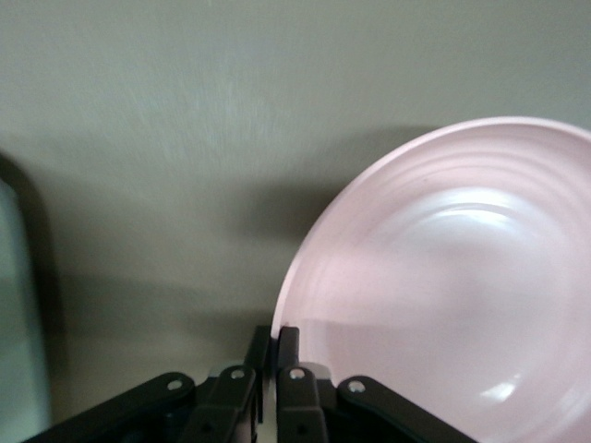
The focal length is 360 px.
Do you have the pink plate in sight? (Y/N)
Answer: Y.
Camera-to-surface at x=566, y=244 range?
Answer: The depth is 0.178 m.
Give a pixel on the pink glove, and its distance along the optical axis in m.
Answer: I don't see any pink glove in this image.
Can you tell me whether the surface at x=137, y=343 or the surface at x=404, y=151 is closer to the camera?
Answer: The surface at x=404, y=151 is in front.
